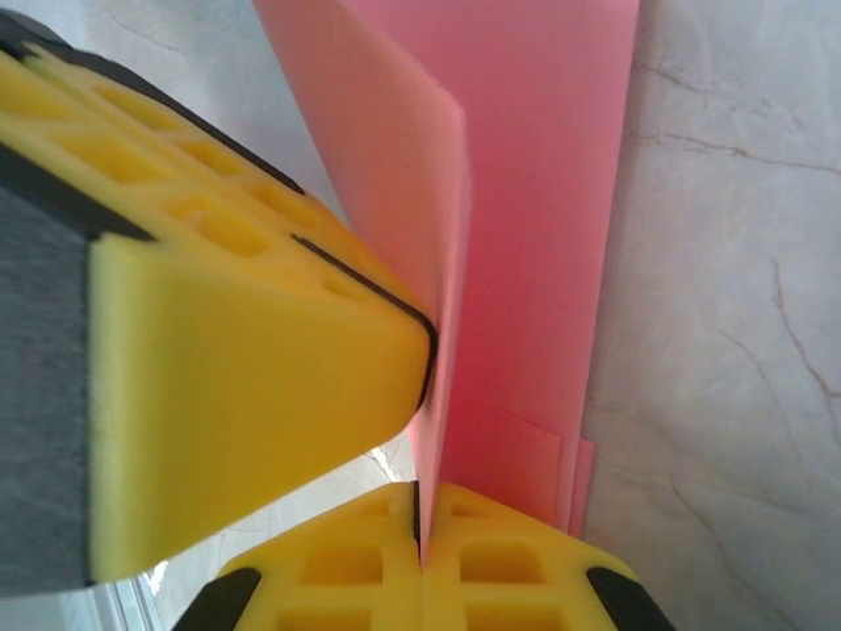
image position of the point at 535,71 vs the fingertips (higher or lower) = higher
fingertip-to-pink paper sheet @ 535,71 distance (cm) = 7.6
